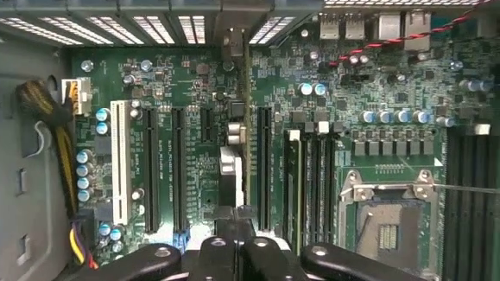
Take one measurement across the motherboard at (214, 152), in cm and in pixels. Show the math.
True size ≈ 27.5 cm
Edges: (79, 152), (449, 152)
Size in the image = 449 − 79 = 370 px
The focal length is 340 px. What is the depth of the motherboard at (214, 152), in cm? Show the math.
Distance from the camera = focal length × true size / size in the image = 340 × 27.5 / 370 = 25.3 cm
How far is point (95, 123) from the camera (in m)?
0.243
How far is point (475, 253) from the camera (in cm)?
26.0
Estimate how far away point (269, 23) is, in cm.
16.5
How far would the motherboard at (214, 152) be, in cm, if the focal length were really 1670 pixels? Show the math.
Distance from the camera = focal length × true size / size in the image = 1670 × 27.5 / 370 = 124.1 cm
